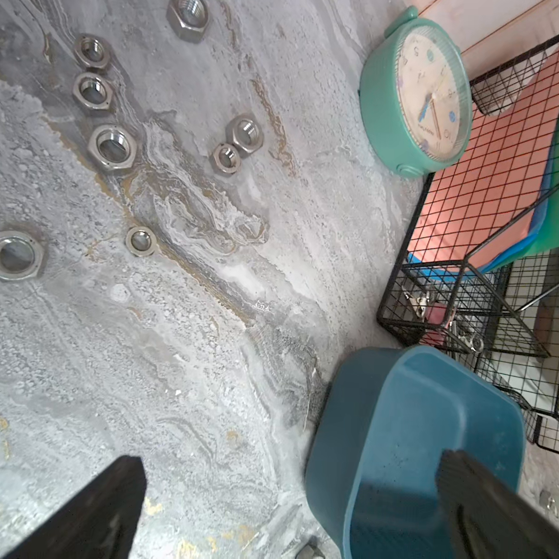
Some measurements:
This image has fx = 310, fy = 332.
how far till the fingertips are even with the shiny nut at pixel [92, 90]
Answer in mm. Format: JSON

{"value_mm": 145}

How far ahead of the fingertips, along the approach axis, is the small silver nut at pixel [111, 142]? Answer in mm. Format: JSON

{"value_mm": 138}

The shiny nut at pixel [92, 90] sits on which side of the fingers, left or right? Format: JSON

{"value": "left"}

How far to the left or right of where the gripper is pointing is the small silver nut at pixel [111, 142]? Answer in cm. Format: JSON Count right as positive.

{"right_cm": -10.6}

